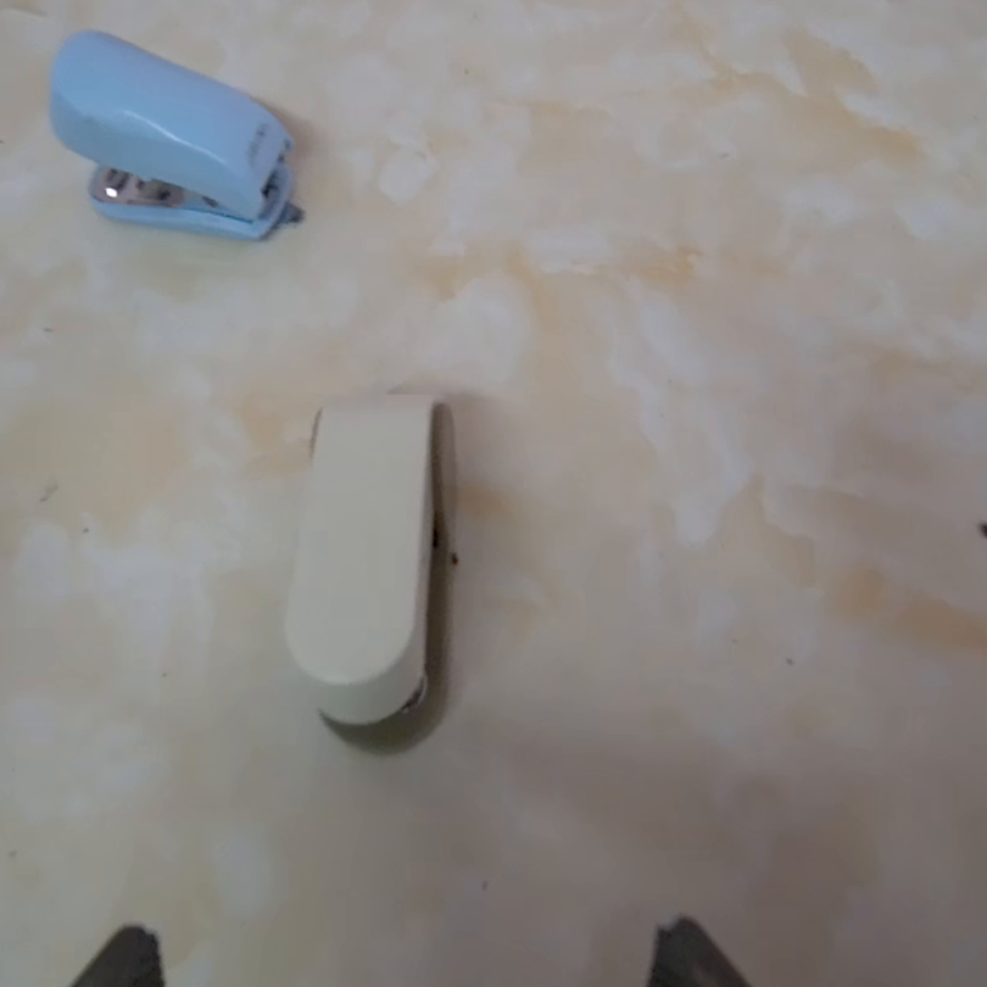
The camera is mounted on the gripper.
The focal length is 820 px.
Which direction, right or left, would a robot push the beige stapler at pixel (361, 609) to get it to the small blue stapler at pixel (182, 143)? left
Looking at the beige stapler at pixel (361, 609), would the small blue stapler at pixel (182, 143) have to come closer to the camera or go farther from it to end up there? closer
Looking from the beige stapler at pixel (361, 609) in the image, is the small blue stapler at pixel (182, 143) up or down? up
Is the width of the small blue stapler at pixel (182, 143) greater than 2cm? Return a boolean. true
